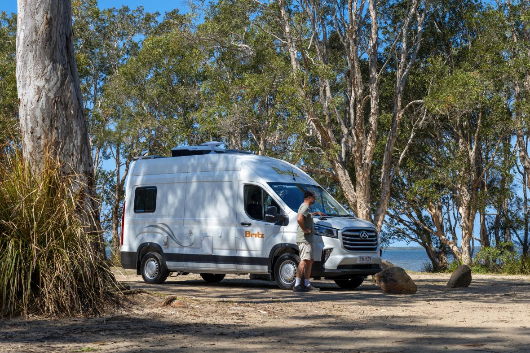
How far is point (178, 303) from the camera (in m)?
7.611
